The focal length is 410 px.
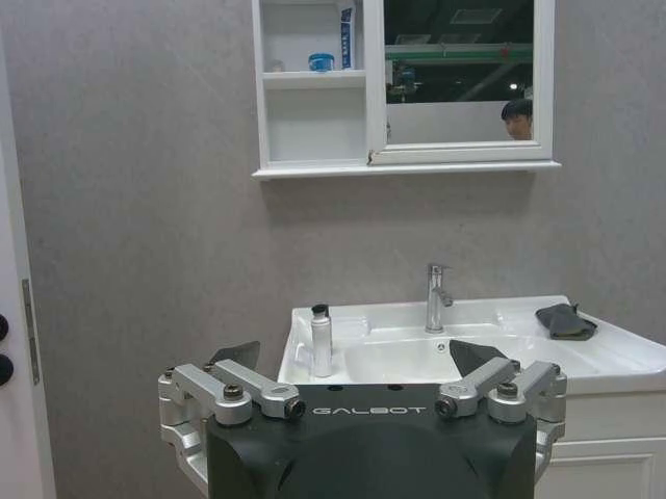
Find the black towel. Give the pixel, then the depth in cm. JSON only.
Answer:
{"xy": [564, 321], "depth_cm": 91.0}

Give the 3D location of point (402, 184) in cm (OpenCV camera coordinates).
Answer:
(17.1, -17.6, 102.9)

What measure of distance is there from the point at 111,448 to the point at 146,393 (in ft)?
0.52

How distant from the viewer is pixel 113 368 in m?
1.01

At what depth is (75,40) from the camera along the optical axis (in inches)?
36.30

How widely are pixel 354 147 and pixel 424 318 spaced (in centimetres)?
46.5

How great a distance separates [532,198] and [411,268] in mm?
357

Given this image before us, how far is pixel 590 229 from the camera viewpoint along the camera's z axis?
1.04 meters

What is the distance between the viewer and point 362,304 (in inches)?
41.74

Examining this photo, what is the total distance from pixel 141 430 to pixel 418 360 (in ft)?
2.39

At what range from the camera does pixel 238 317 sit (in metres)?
1.04

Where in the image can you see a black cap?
(321, 310)

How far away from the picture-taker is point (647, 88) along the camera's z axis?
39.50 inches

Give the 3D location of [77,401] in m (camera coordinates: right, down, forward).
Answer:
(-0.643, 0.370, 1.011)

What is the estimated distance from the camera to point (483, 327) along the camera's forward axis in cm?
104.7

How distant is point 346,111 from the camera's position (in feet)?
3.29
